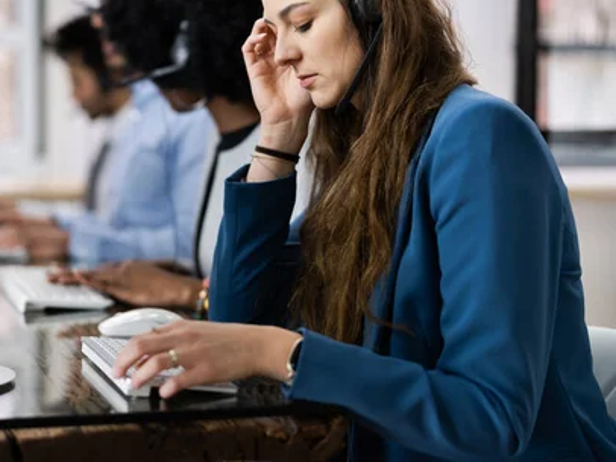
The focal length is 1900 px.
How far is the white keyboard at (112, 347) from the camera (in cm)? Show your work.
Endpoints: (88, 336), (230, 395)
Physical span ≈ 16.9 cm
Apparent span = √((230 - 88)² + (395 - 336)²) = 154 px
Depth = focal length × physical span / apparent span = 1900 × 16.9 / 154 = 208.5 cm
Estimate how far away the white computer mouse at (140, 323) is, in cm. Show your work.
Endpoints: (99, 332), (177, 313)
Physical span ≈ 9.8 cm
Apparent span = √((177 - 99)² + (332 - 313)²) = 80 px
Depth = focal length × physical span / apparent span = 1900 × 9.8 / 80 = 232.8 cm
